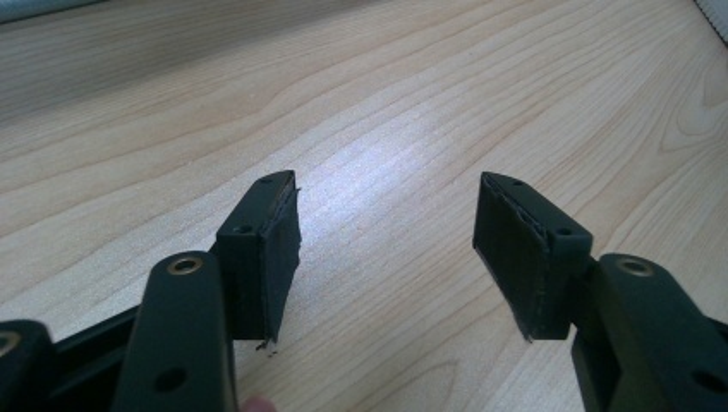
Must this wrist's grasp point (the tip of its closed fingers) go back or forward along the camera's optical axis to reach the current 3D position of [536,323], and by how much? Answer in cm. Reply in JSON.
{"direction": "back", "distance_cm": 2.6}

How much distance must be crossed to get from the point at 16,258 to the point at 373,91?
0.467 feet

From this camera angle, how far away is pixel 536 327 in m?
0.08

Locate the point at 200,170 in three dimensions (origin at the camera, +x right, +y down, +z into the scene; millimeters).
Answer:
(-60, -13, 136)

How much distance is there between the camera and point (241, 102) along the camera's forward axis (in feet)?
0.50

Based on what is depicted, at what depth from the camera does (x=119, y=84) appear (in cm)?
14.1

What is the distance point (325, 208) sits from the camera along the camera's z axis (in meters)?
0.14

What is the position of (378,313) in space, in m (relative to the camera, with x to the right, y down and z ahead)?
(0.005, 0.038, 0.131)

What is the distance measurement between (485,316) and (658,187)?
0.440ft

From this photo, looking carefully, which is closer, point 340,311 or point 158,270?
point 158,270

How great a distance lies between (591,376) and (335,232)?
0.299 feet

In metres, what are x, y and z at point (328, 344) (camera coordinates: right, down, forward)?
(-0.012, 0.045, 0.122)

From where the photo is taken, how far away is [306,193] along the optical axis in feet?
0.47

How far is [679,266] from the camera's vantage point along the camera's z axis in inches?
6.93

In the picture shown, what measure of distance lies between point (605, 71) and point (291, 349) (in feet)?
0.80

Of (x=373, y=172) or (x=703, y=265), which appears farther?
(x=703, y=265)

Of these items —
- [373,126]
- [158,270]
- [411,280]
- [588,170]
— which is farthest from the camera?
[588,170]

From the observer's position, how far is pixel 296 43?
0.567ft

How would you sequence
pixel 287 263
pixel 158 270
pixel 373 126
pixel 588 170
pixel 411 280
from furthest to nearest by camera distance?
pixel 588 170 → pixel 373 126 → pixel 411 280 → pixel 287 263 → pixel 158 270

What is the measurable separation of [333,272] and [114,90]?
0.353ft

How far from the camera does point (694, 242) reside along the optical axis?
0.18m

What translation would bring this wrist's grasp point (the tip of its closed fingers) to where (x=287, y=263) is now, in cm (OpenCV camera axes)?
(-2.5, 2.0, -1.1)

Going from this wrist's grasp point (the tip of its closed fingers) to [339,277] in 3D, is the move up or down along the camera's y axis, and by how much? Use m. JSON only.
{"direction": "down", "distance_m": 0.030}

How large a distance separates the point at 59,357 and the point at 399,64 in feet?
0.56

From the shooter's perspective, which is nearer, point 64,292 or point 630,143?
point 64,292

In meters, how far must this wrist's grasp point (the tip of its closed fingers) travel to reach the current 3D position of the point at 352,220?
0.04

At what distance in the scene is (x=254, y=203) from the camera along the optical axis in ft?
0.29
